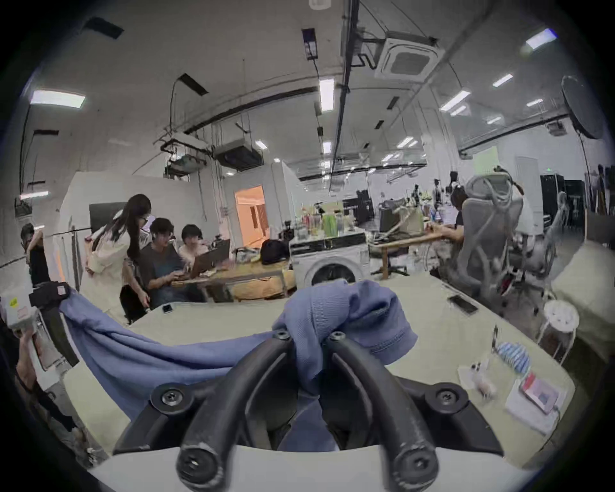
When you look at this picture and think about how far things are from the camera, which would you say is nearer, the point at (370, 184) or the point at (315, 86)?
The point at (315, 86).
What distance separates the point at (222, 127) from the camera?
5.3 meters.
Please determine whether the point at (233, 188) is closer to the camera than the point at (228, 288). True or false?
False.
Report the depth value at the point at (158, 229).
1.3 meters.
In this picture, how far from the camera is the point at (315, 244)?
1.3 meters.
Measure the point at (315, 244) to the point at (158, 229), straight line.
1.4 meters.
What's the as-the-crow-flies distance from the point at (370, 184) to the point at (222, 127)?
6.5 meters.
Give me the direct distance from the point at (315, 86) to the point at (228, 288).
4.0 meters.
